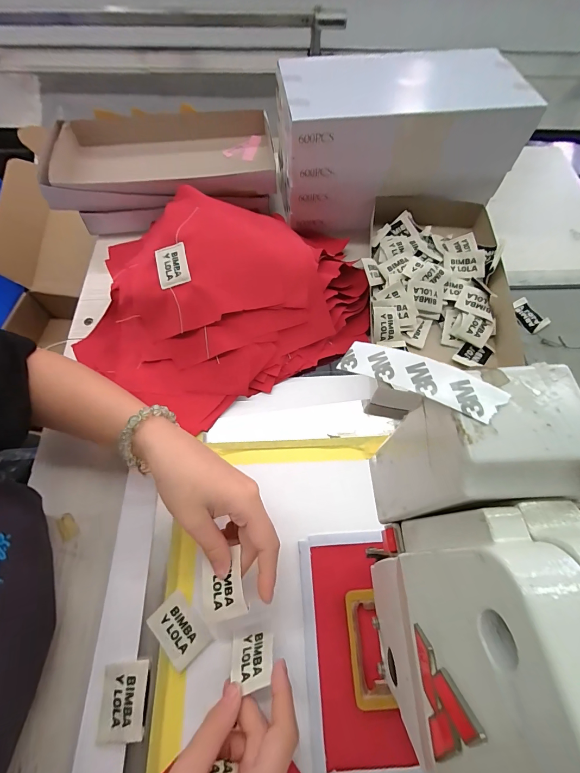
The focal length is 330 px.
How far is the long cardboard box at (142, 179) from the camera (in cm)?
53.6
